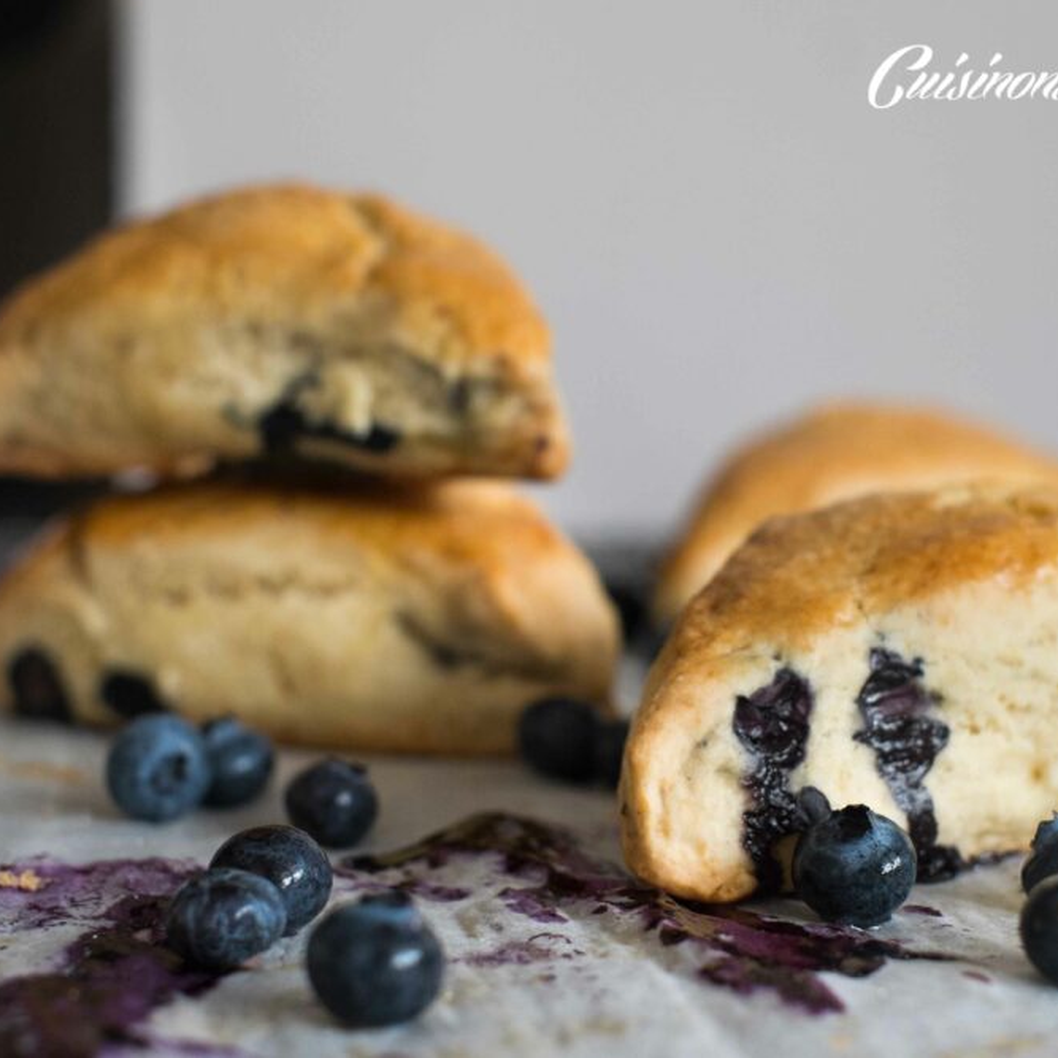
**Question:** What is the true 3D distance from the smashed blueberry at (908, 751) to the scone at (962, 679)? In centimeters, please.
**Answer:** 1.1 centimeters

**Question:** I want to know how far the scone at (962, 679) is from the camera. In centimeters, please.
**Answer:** 30.0 centimeters

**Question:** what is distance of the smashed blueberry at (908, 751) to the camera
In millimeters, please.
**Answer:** 299 millimeters

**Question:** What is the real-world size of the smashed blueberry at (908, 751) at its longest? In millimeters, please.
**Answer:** 27 millimeters

